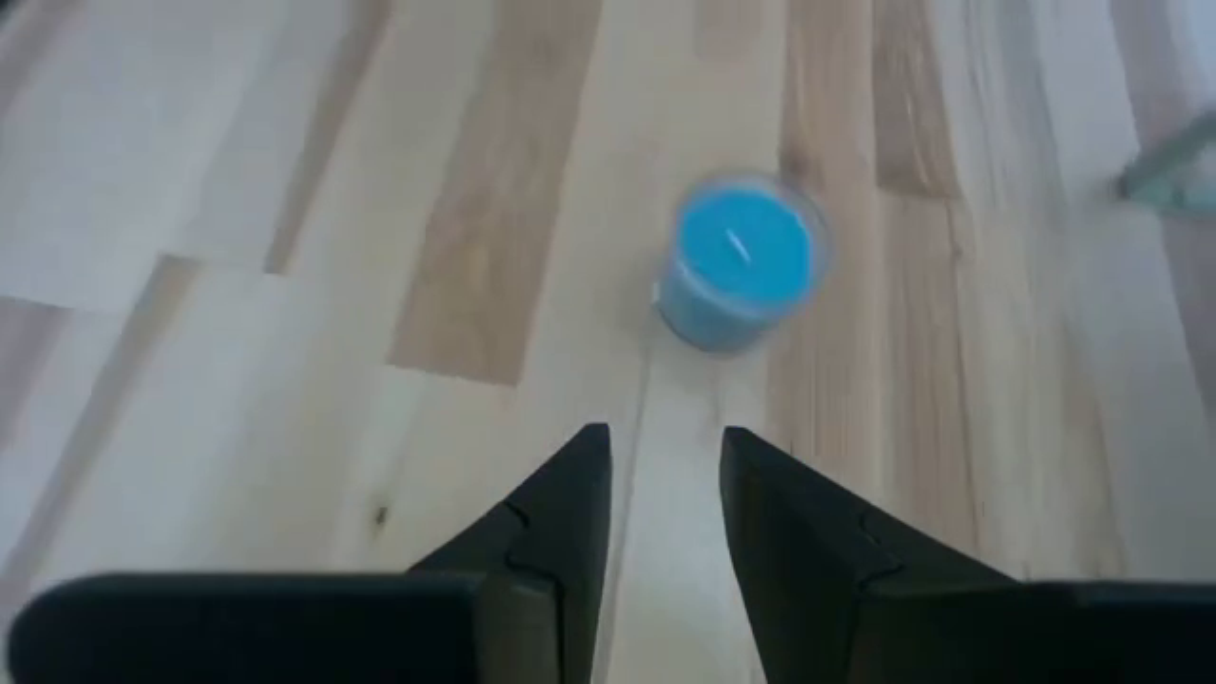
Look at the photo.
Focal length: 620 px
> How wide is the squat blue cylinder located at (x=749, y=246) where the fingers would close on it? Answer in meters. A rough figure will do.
0.05 m
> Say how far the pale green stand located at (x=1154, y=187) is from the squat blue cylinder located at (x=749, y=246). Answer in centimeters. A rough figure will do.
21 cm
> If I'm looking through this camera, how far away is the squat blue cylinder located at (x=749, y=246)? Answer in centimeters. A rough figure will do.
20 cm
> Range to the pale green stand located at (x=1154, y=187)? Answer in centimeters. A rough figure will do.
27 cm
